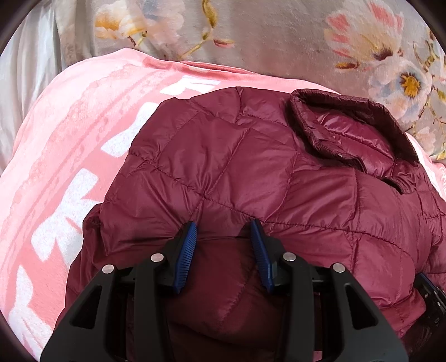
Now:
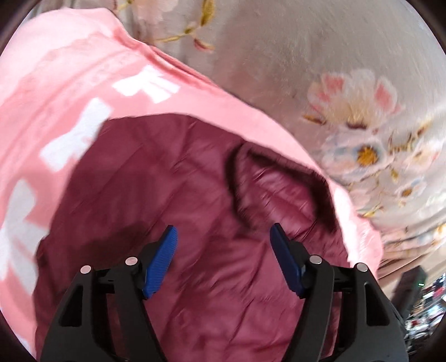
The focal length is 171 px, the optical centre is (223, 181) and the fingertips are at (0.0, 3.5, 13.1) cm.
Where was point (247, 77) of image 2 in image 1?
[273, 53]
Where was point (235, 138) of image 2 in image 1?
[286, 94]
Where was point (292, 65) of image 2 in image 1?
[299, 23]
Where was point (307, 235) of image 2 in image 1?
[392, 171]
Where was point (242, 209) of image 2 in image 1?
[316, 142]
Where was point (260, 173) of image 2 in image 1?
[322, 118]
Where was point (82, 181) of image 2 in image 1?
[143, 145]
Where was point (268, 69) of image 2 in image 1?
[284, 36]
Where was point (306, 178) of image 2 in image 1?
[366, 114]
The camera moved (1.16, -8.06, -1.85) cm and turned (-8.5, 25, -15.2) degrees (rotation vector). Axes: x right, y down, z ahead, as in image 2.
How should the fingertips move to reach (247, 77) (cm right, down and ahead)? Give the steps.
In image 1: (273, 53)
Lens distortion: too large to triangulate
Depth by eye ≈ 26.7 cm
Right of the camera ≈ 4.3 cm
Down from the camera ≈ -18.7 cm
From the fingertips = (right, down, depth) - fingertips = (4.3, -18.7, 26.7) - (0.0, 3.5, 13.1) = (4.3, -22.2, 13.6) cm
Is that point where the fingertips would close? no
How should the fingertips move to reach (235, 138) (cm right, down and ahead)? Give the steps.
In image 1: (286, 94)
Lens distortion: too large to triangulate
Depth by eye ≈ 23.1 cm
Right of the camera = (x - centre x) · depth / focal length = (235 - 223) · 23.1 / 171 = 1.6 cm
Down from the camera = (y - centre y) · depth / focal length = (138 - 181) · 23.1 / 171 = -5.8 cm
From the fingertips = (right, down, depth) - fingertips = (1.6, -5.8, 23.1) - (0.0, 3.5, 13.1) = (1.6, -9.3, 10.0) cm
Is that point where the fingertips would close? no
